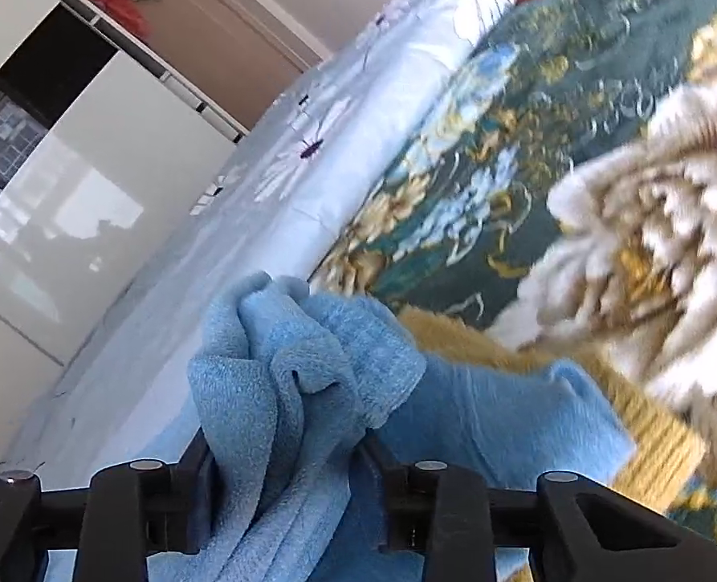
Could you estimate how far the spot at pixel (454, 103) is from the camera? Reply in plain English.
The spot at pixel (454, 103) sits 24.1 in from the camera.
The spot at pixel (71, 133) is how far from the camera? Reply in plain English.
The spot at pixel (71, 133) appears at a camera distance of 71.1 in.
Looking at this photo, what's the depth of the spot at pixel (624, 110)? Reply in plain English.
The spot at pixel (624, 110) lies at roughly 13.9 in from the camera.
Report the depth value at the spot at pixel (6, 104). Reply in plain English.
Along the camera's viewing axis, the spot at pixel (6, 104) is 66.9 in out.
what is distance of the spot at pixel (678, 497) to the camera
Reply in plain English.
The depth of the spot at pixel (678, 497) is 7.6 in.
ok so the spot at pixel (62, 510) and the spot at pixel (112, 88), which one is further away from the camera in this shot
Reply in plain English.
Depth comparison of the spot at pixel (62, 510) and the spot at pixel (112, 88): the farther is the spot at pixel (112, 88).
